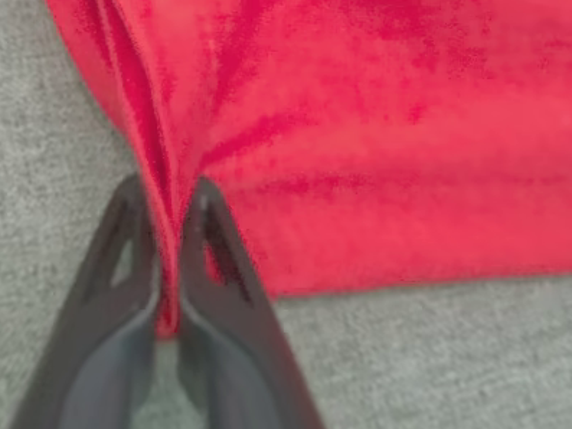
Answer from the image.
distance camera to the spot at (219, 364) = 7 cm.
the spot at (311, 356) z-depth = 11 cm.
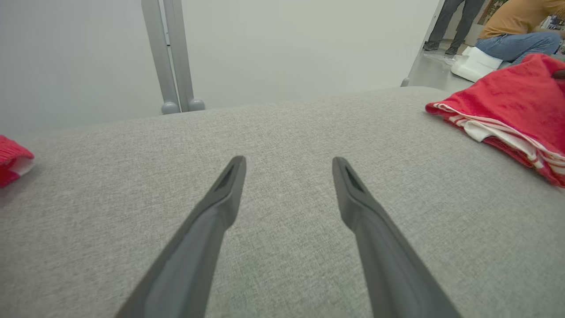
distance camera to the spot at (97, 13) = 40 cm.
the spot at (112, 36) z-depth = 44 cm.
